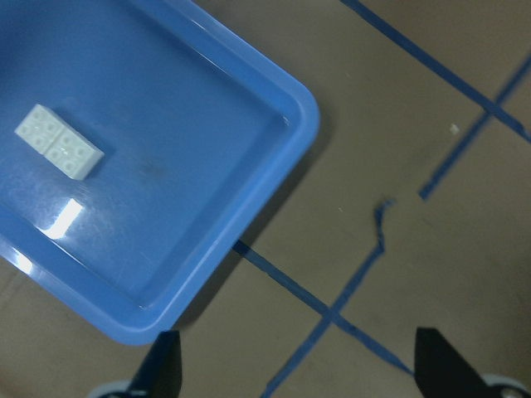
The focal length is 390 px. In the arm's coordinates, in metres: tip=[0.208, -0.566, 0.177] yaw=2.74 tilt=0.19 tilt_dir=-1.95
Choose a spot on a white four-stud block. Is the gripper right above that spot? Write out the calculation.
White four-stud block: at (46, 133)
Spot straight below the gripper: (284, 281)
Gap right in the image ≈ -0.200 m
Gap up in the image ≈ 0.133 m
Image right, in the arm's axes = (cos(yaw), sin(yaw)) = (cos(2.74), sin(2.74)) = (-0.920, 0.391)
Image up, in the arm's axes = (-sin(yaw), cos(yaw)) = (-0.391, -0.920)
Move = gap right × image right + gap up × image up = -0.200 × (-0.920, 0.391) + 0.133 × (-0.391, -0.920) = (0.132, -0.201) m
Goal = tip + move = (0.208, -0.566) + (0.132, -0.201) = (0.340, -0.767) m
Distance to move = √(0.132² + (-0.201)²) = 0.240 m
Lined up (within 0.02 m)? 0.240 ≥ 0.02, so no
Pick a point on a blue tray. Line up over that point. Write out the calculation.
Blue tray: at (200, 124)
Spot straight below the gripper: (284, 281)
Gap right in the image ≈ -0.071 m
Gap up in the image ≈ 0.142 m
Image right, in the arm's axes = (cos(yaw), sin(yaw)) = (cos(2.74), sin(2.74)) = (-0.920, 0.391)
Image up, in the arm's axes = (-sin(yaw), cos(yaw)) = (-0.391, -0.920)
Move = gap right × image right + gap up × image up = -0.071 × (-0.920, 0.391) + 0.142 × (-0.391, -0.920) = (0.010, -0.158) m
Goal = tip + move = (0.208, -0.566) + (0.010, -0.158) = (0.218, -0.724) m
Distance to move = √(0.010² + (-0.158)²) = 0.158 m
Lined up before the move (within 0.02 m)? 0.158 ≥ 0.02, so no
